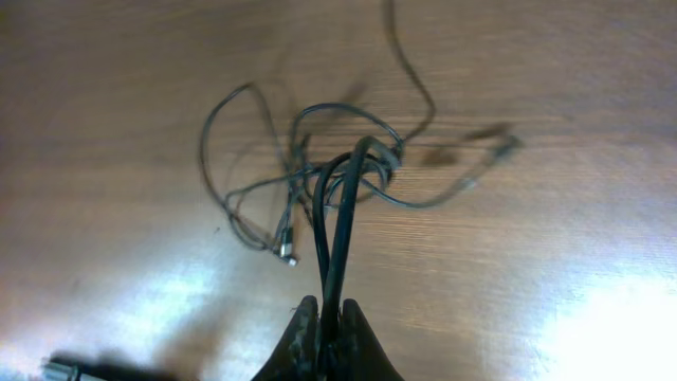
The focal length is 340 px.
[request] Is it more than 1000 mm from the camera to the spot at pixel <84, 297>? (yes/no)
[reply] no
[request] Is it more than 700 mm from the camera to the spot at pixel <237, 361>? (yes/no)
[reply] no
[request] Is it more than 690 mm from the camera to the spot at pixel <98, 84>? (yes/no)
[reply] no
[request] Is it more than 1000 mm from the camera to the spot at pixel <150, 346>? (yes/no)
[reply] no
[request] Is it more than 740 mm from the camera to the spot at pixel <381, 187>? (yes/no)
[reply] no
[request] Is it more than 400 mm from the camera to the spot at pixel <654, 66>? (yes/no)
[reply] no
